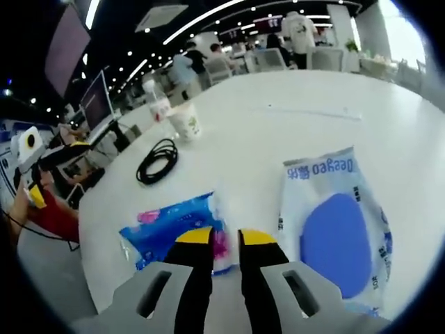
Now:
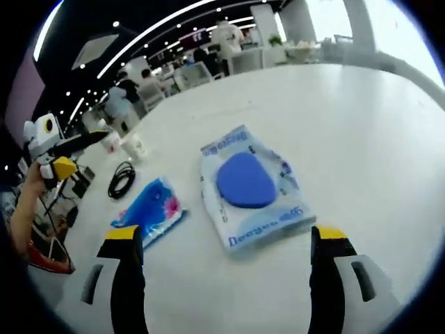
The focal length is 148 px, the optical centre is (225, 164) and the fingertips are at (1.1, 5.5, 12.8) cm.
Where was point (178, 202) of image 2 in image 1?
[230, 243]
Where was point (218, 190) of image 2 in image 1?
[300, 251]
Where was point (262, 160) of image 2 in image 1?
[367, 218]
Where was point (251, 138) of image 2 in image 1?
[358, 175]
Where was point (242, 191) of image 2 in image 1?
[333, 264]
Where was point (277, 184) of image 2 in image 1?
[373, 268]
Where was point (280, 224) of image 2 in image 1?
out of view
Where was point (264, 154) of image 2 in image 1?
[371, 210]
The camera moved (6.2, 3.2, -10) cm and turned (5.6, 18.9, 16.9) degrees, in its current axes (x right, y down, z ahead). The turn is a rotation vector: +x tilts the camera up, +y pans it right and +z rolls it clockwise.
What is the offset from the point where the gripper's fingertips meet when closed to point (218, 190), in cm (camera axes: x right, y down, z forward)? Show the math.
Same point in image 1: (300, 251)
Lens distortion: too large to triangulate
Depth by eye ≈ 20.9 cm
Right of the camera = (x - centre x) × depth / focal length = (218 - 225) × 20.9 / 148 = -1.0 cm
Down from the camera = (y - centre y) × depth / focal length = (190 - 164) × 20.9 / 148 = 3.7 cm
From the fingertips = (right, down, depth) - fingertips = (-1.0, 3.7, 20.9) - (1.1, 5.5, 12.8) = (-2.1, -1.8, 8.1) cm
Between the fingers? no
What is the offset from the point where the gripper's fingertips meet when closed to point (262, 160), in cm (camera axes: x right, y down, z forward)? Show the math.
Same point in image 1: (367, 218)
Lens distortion: too large to triangulate
Depth by eye ≈ 22.8 cm
Right of the camera = (x - centre x) × depth / focal length = (262 - 225) × 22.8 / 148 = 5.7 cm
Down from the camera = (y - centre y) × depth / focal length = (160 - 164) × 22.8 / 148 = -0.6 cm
From the fingertips = (right, down, depth) - fingertips = (5.7, -0.6, 22.8) - (1.1, 5.5, 12.8) = (4.6, -6.1, 10.0) cm
Between the fingers? no
